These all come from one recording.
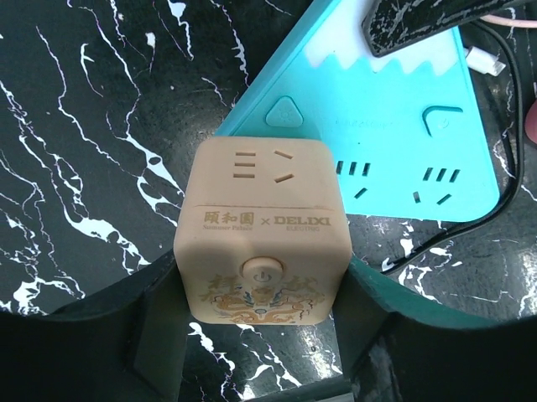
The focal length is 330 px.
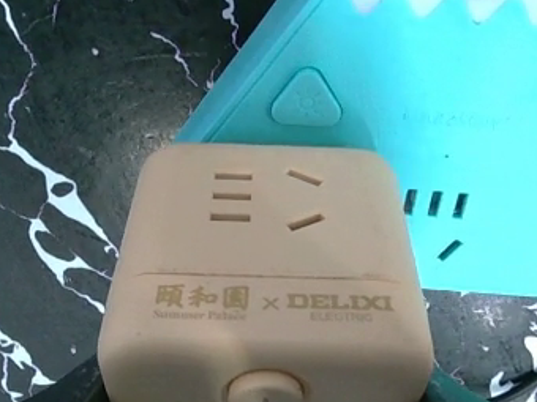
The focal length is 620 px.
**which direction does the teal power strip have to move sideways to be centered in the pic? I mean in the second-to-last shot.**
left

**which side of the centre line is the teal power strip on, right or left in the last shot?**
right

